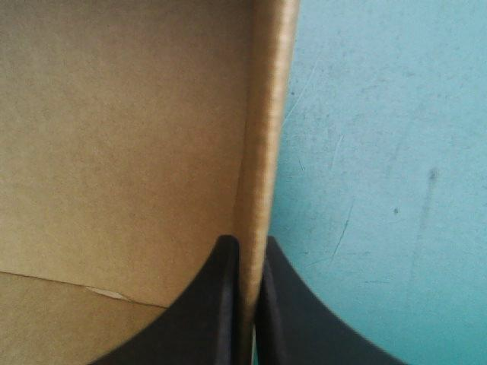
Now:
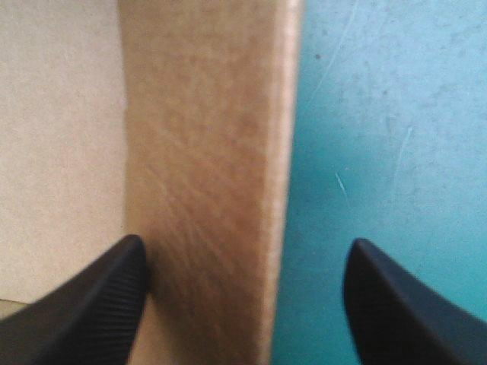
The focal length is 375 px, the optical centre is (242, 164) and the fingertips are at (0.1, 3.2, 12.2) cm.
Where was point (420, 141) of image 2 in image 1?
[346, 144]
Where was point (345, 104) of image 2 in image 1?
[306, 120]
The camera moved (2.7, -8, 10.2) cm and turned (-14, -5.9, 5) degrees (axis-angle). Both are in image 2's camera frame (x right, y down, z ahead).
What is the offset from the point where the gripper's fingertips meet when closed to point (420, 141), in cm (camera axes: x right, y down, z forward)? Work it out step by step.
In image 1: (346, 144)
Lens distortion: small
Without the rotation = (346, 144) rotated by (14, 5.9, -5) degrees = (389, 35)
Disparity in y = 35 − 141 = -106 px
Pixels from centre = 35 − 164 = -129 px
Depth = (focal length × move down − pixels from centre × move ahead) / disparity = (375 × (-8) − (-129) × 10.2) / (-106) = (-3000 − (-1315.8)) / (-106) = -1684.2 / (-106) = 15.9 cm
Right of the camera = (x − centre x) × depth / focal length = (420 − 242) × 15.9 / 375 = 7.5 cm
Down from the camera = (y − centre y) × depth / focal length = (141 − 164) × 15.9 / 375 = -1.0 cm
Offset = (right, down, depth) − fingertips = (7.5, -1.0, 15.9) − (0.1, 3.2, 12.2) = (7.4, -4.2, 3.7) cm
Between the fingers? no
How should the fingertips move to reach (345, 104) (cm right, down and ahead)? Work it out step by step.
In image 1: (306, 120)
Lens distortion: small
Without the rotation = (306, 120) rotated by (14, 5.9, -5) degrees = (344, 12)
Disparity in y = 12 − 104 = -92 px
Pixels from centre = 12 − 164 = -152 px
Depth = (focal length × move down − pixels from centre × move ahead) / disparity = (375 × (-8) − (-152) × 10.2) / (-92) = (-3000 − (-1550.4)) / (-92) = -1449.6 / (-92) = 15.8 cm
Right of the camera = (x − centre x) × depth / focal length = (345 − 242) × 15.8 / 375 = 4.3 cm
Down from the camera = (y − centre y) × depth / focal length = (104 − 164) × 15.8 / 375 = -2.5 cm
Offset = (right, down, depth) − fingertips = (4.3, -2.5, 15.8) − (0.1, 3.2, 12.2) = (4.2, -5.7, 3.6) cm
Between the fingers? no
